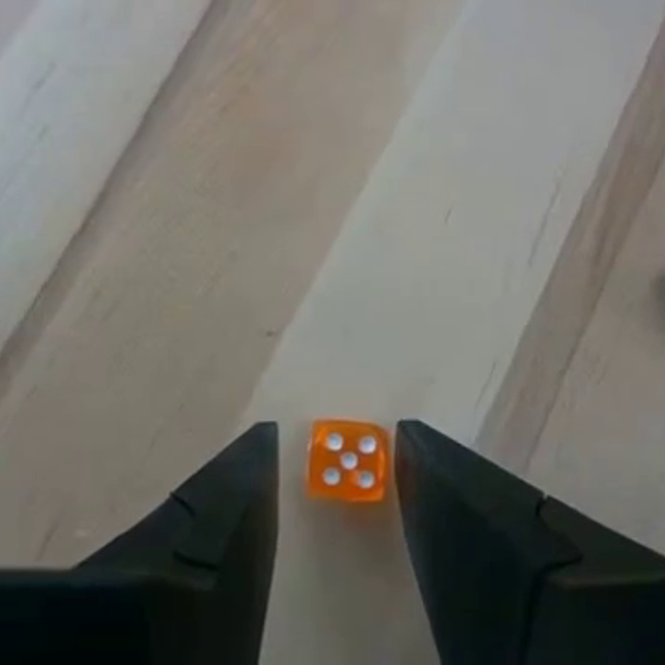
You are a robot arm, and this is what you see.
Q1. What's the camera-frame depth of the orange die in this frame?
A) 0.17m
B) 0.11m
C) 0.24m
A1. B

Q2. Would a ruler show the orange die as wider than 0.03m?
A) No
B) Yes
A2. A

